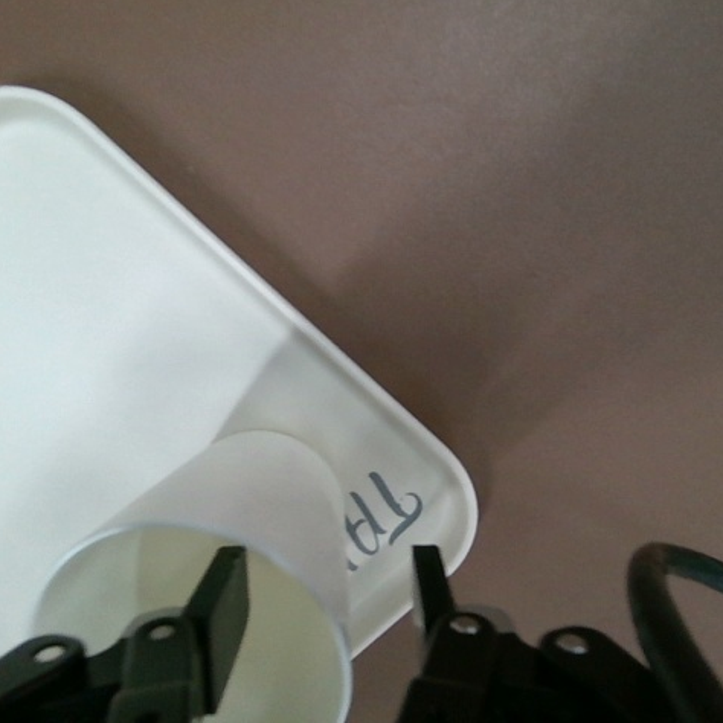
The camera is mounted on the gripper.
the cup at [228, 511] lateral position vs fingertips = left: 23 mm
